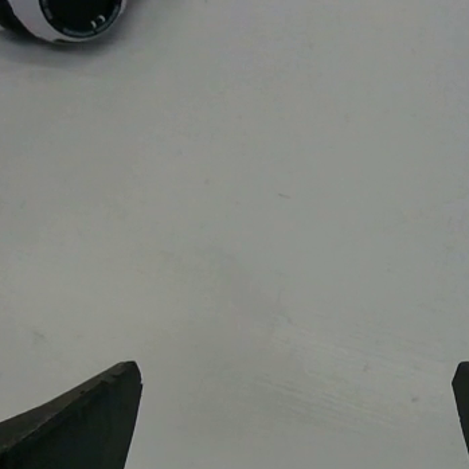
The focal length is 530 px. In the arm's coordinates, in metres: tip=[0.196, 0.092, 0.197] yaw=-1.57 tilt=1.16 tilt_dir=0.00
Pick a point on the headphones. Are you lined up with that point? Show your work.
Headphones: at (49, 2)
Going straight down, the gripper lands at: (301, 426)
Gap right in the image ≈ -0.185 m
Gap up in the image ≈ 0.302 m
Image right, in the arm's axes = (cos(yaw), sin(yaw)) = (cos(-1.57), sin(-1.57)) = (0.001, -1.000)
Image up, in the arm's axes = (-sin(yaw), cos(yaw)) = (1.000, 0.001)
Move = gap right · image right + gap up · image up = -0.185 · (0.001, -1.000) + 0.302 · (1.000, 0.001) = (0.302, 0.185) m
Goal = tip + move = (0.196, 0.092) + (0.302, 0.185) = (0.498, 0.277) m
Distance to move = √(0.302² + 0.185²) = 0.354 m
Lined up (within 0.02 m)? 0.354 ≥ 0.02, so no
